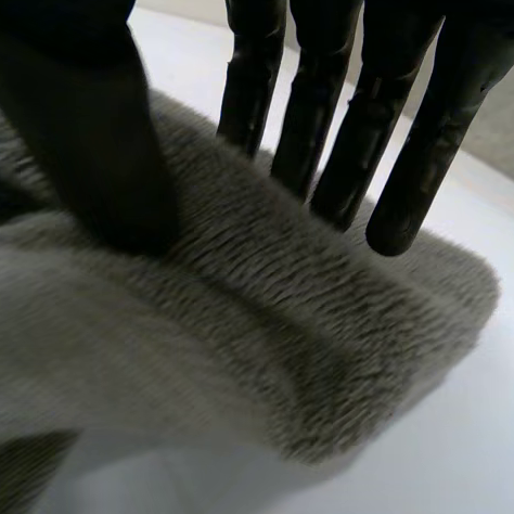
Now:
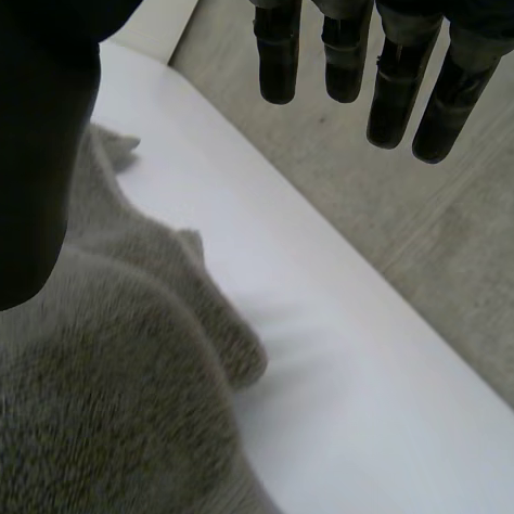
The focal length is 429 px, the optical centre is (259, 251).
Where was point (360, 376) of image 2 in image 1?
out of view
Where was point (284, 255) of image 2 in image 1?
[476, 206]
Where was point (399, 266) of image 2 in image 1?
out of view
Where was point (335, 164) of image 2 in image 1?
[488, 100]
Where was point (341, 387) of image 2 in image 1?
out of view
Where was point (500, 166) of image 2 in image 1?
out of view
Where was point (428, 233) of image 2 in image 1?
out of view
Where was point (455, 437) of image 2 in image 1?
out of view
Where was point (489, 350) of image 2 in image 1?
out of view
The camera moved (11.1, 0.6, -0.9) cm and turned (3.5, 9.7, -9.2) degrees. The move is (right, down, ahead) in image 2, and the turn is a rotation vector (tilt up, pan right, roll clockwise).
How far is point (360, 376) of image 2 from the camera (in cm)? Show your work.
Same point in image 1: out of view, so can't triangulate
Estimated depth: about 35.7 cm
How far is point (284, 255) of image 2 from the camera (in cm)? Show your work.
Same point in image 1: (476, 206)
Lens distortion: small
Without the rotation = (476, 206) rotated by (-3.5, -9.7, 9.2) degrees = (393, 262)
Parallax in x = 393 - 284 = 109 px
Pixels from centre = 393 - 259 = 134 px
Depth = (focal length * move right - pixels from centre * move ahead) / parallax = (429 * 11.1 - 134 * (-0.9)) / 109 = (4761.9 - (-120.6)) / 109 = 4882.5 / 109 = 44.8 cm
